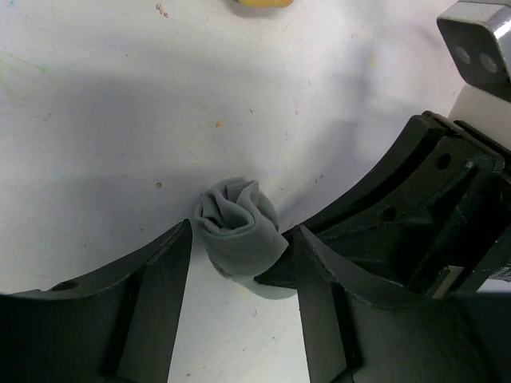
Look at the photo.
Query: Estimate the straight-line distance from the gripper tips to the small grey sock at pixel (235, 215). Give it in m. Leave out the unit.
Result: 0.013
